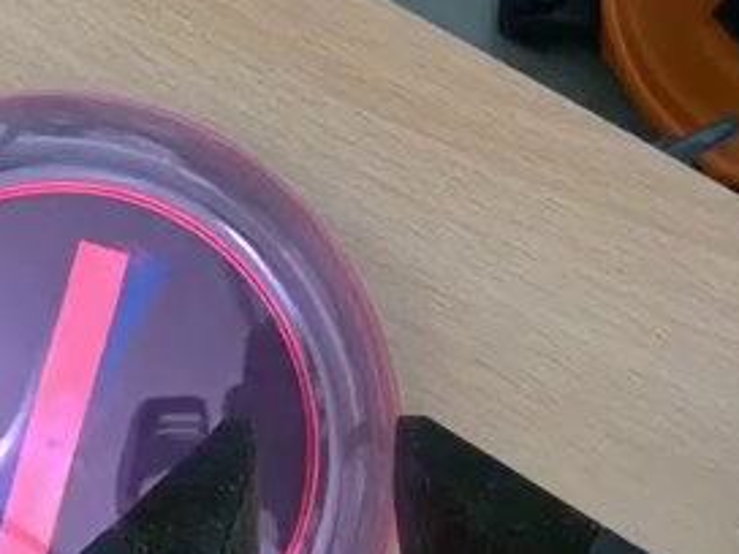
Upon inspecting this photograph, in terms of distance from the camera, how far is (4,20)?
0.210 m

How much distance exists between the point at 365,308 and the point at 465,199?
36 millimetres

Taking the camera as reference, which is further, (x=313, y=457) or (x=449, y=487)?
(x=313, y=457)

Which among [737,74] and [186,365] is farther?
[737,74]

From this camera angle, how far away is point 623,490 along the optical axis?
0.212 metres

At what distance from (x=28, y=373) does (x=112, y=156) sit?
54 millimetres

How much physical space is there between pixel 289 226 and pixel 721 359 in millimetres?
105

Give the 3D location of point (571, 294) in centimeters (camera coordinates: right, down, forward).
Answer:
(4.6, 0.4, 21.4)

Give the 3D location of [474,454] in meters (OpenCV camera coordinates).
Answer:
(0.011, 0.019, 0.096)

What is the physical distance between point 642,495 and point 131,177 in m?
0.139

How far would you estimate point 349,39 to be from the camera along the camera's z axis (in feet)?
0.709

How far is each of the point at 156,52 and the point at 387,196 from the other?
66mm

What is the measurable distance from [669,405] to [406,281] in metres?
0.067

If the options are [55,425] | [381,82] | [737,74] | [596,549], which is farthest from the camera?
[737,74]

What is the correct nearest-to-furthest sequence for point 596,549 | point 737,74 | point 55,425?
point 596,549 → point 55,425 → point 737,74

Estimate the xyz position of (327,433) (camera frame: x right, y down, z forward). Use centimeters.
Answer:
(-1.0, 3.5, 19.7)

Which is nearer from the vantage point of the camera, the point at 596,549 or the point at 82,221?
the point at 596,549

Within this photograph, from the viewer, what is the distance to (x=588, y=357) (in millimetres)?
213

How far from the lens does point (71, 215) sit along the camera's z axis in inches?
7.80

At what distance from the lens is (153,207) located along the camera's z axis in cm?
19.8

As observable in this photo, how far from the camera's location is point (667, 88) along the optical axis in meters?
1.077

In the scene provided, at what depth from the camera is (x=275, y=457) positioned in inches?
7.70

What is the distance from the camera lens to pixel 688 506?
212 millimetres
